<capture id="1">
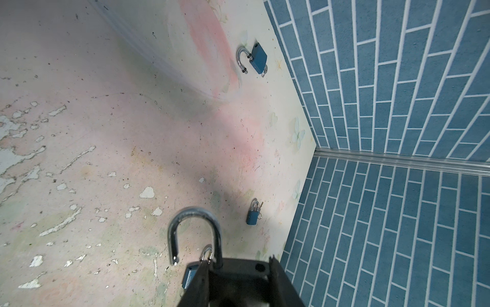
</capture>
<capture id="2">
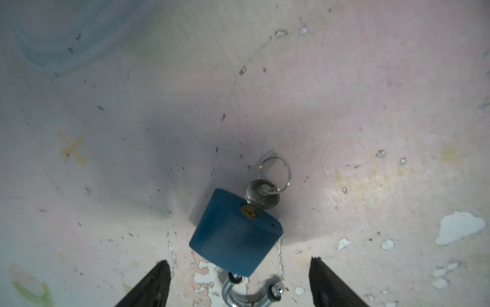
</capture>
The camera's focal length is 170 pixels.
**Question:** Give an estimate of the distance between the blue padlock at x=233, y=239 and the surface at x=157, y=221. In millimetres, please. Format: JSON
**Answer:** {"value_mm": 64}

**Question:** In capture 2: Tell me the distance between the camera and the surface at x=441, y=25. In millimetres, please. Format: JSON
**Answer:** {"value_mm": 65}

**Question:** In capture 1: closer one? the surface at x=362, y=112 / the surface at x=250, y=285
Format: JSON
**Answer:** {"value": "surface at x=250, y=285"}

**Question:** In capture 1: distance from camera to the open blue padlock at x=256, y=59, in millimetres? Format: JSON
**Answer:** {"value_mm": 387}

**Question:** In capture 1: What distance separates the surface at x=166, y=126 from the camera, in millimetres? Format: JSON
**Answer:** {"value_mm": 272}

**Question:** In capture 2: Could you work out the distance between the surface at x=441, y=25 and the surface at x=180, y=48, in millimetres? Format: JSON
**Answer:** {"value_mm": 107}

